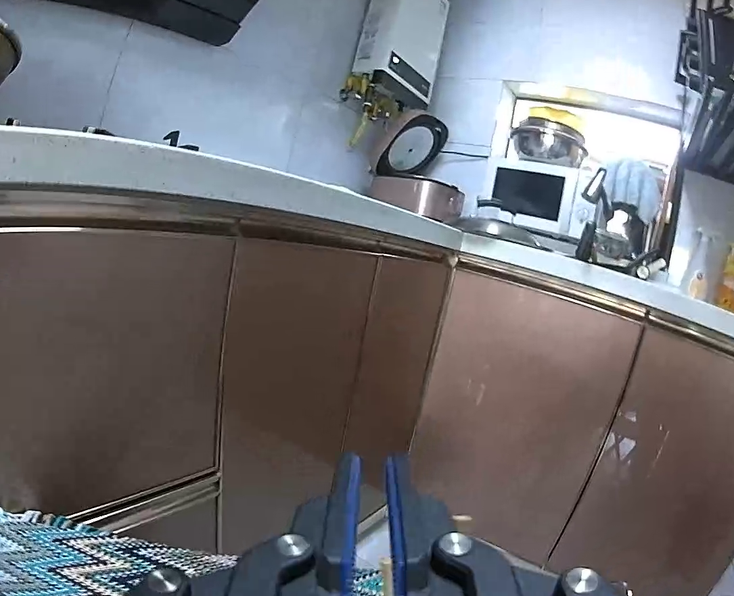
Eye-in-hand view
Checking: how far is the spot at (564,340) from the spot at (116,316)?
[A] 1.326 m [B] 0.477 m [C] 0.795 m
C
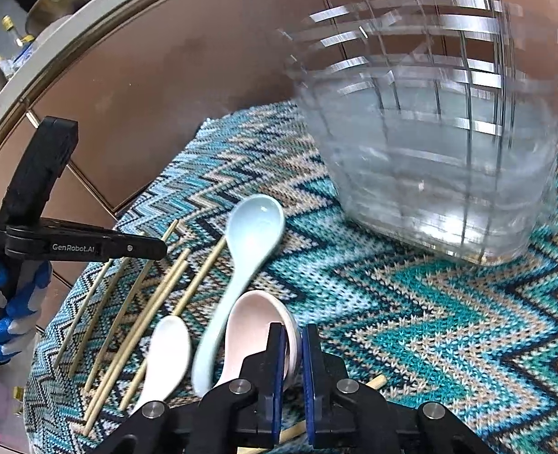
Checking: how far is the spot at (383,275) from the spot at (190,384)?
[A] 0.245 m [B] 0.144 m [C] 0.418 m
B
